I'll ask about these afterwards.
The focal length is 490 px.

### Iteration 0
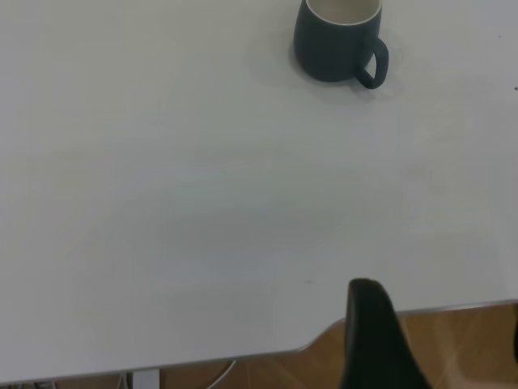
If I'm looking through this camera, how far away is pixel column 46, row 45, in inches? about 23.1in
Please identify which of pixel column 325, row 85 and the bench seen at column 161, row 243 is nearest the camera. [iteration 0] the bench seen at column 161, row 243

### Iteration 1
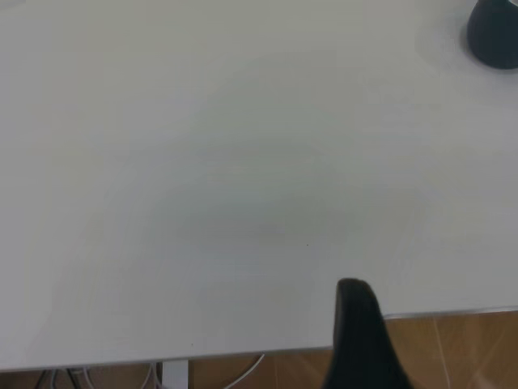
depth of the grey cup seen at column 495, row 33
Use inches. about 21.5in
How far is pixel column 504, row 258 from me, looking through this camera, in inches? about 18.9in
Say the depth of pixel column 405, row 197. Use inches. about 20.1in
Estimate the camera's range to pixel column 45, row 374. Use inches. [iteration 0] about 16.8in

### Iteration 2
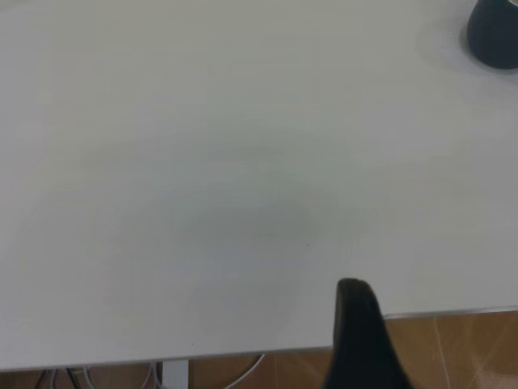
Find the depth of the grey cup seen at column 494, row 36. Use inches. about 21.7in

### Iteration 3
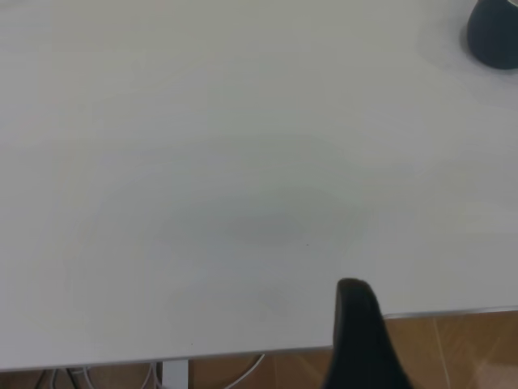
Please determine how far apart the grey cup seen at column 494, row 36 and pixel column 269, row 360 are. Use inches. about 42.4in
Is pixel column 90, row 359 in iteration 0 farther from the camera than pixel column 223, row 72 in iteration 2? no
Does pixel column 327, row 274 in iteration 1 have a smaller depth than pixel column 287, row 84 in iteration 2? yes
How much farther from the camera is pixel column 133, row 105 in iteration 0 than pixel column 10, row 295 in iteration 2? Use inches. 3.5in
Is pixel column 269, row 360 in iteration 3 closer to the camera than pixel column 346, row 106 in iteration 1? no
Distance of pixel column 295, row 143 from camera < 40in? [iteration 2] yes
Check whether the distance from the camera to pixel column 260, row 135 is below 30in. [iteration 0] yes
